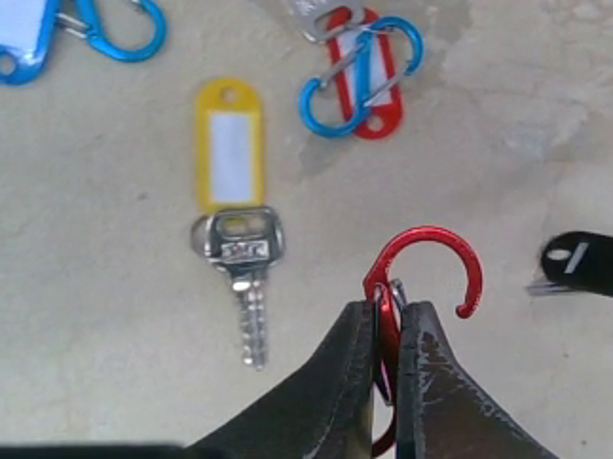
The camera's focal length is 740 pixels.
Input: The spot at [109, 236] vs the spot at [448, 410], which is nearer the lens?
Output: spot at [448, 410]
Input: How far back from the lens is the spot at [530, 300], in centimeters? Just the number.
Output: 27.5
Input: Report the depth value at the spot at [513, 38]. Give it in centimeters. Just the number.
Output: 27.9
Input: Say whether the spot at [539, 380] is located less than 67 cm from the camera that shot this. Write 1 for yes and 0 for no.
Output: 1
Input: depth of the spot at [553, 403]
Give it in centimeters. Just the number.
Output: 27.5
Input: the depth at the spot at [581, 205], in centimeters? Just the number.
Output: 28.1
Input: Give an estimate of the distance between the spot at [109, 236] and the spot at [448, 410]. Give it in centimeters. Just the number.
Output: 17.7
